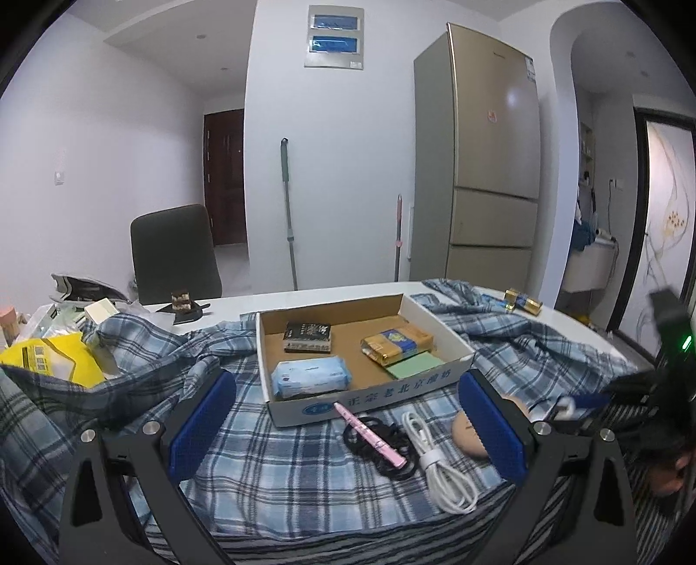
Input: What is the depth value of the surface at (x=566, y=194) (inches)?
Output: 44.0
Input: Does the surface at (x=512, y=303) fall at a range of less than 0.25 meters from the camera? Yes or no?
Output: No
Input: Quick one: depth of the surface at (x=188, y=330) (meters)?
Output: 0.405
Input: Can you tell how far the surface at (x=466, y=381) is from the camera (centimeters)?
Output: 9.8
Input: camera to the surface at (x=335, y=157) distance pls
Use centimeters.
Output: 131.3
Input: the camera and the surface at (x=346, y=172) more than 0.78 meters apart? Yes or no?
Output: Yes
